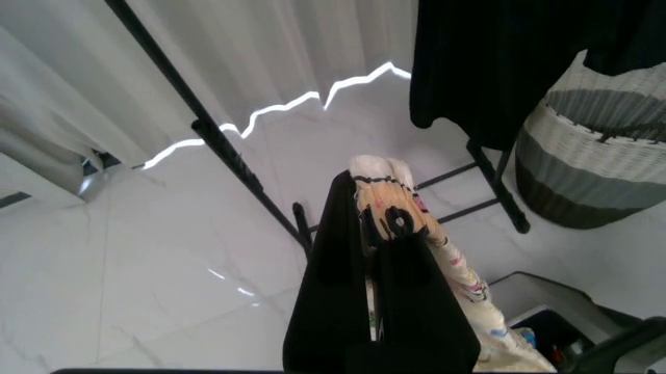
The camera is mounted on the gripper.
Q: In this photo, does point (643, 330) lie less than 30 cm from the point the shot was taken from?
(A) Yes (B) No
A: (B)
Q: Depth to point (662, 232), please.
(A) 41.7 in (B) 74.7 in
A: (A)
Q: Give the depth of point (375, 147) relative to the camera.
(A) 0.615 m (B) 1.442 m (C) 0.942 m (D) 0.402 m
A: (B)
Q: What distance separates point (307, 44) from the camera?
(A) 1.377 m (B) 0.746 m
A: (A)
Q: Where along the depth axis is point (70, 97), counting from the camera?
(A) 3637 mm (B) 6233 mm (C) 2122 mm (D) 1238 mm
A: (D)
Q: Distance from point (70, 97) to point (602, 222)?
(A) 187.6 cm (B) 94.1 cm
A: (A)
